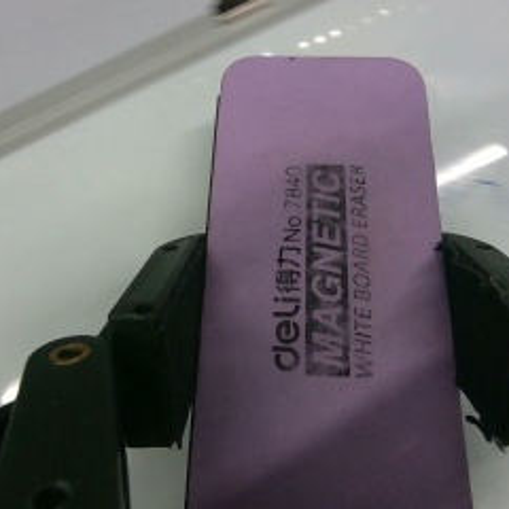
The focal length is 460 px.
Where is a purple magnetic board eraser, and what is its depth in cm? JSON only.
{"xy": [329, 414], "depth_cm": 7.9}
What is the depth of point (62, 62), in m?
0.177
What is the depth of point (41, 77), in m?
0.175
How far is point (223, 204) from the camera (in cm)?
9.3
